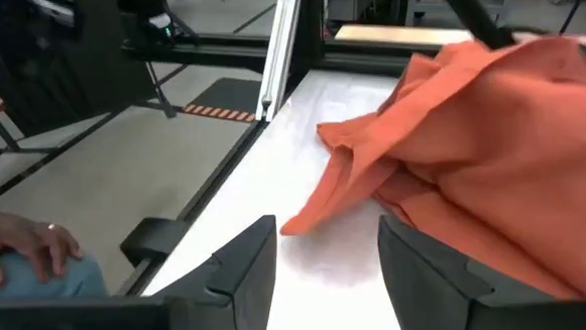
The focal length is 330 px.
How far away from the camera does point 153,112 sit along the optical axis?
2155 mm

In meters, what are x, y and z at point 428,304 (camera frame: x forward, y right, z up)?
(0.073, 0.031, -0.032)

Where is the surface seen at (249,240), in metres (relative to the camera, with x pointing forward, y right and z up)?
(0.083, -0.011, -0.019)

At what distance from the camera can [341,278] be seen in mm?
188

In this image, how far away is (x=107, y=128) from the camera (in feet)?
6.65

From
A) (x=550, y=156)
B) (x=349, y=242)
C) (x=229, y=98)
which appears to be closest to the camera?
(x=550, y=156)

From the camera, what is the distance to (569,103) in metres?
0.16

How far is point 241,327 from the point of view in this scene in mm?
64

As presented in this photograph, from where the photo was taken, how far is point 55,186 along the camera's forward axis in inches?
64.63

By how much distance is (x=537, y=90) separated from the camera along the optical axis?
170 millimetres

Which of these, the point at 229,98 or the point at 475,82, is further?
the point at 229,98

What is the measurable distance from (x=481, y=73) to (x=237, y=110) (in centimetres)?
197.4

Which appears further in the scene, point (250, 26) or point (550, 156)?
point (250, 26)

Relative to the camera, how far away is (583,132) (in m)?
0.16

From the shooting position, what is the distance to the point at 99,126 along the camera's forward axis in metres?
2.06

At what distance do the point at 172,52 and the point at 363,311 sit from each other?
43.5 cm

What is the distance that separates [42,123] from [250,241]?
2.35m

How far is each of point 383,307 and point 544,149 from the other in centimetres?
11.6

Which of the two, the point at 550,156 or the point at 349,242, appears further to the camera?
the point at 349,242

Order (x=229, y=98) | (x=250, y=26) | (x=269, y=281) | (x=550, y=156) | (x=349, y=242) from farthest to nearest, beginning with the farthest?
(x=250, y=26) > (x=229, y=98) > (x=349, y=242) > (x=550, y=156) > (x=269, y=281)

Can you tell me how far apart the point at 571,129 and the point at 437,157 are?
0.216 ft

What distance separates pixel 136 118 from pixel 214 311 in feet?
7.56

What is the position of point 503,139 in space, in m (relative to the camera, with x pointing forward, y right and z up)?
(0.179, 0.116, 0.014)
